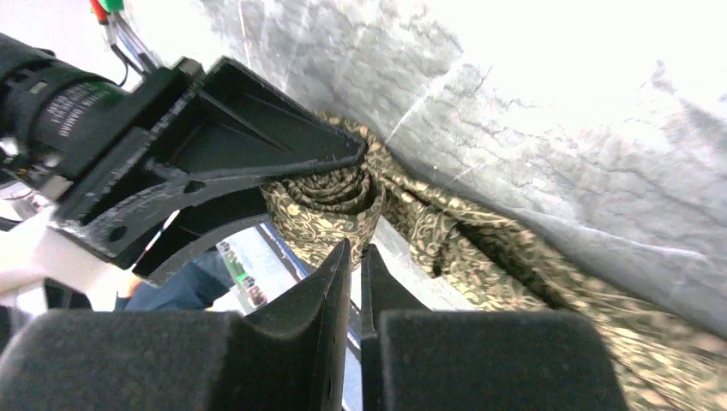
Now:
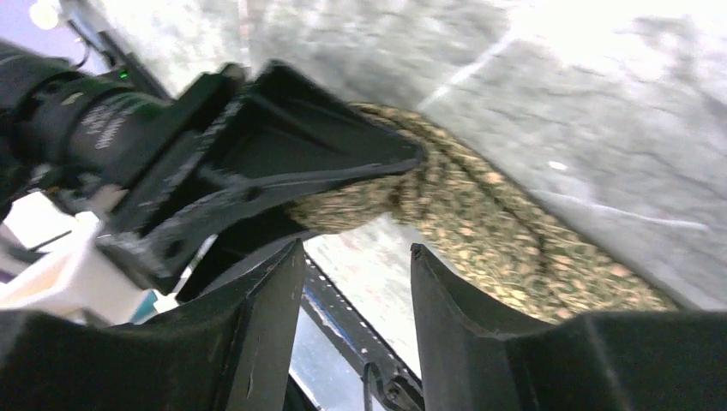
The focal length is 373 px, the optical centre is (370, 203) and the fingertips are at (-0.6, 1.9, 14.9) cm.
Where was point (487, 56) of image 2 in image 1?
[456, 66]
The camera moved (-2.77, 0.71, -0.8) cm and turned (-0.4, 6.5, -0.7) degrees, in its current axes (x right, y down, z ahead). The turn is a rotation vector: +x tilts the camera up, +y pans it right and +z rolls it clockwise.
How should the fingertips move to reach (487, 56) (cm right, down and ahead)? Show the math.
Same point in image 1: (456, 66)
Lens distortion: small
Without the rotation = (456, 66) rotated by (0.4, -6.5, 0.7) degrees = (414, 67)
Shift in x = 414 - 487 = -73 px
Pixels from centre = 414 - 370 = 44 px
Depth = (focal length * move right - pixels from centre * move ahead) / shift = (373 * (-2.77) - 44 * (-0.8)) / (-73) = (-1033.21 - (-35.2)) / (-73) = -998.01 / (-73) = 13.7 cm
Right of the camera = (x - centre x) * depth / focal length = (487 - 370) * 13.7 / 373 = 4.3 cm
Down from the camera = (y - centre y) * depth / focal length = (56 - 203) * 13.7 / 373 = -5.4 cm
Offset = (right, down, depth) - fingertips = (4.3, -5.4, 13.7) - (-0.6, 1.9, 14.9) = (4.9, -7.3, -1.2) cm
If I closed now, would that point be between the fingertips? no
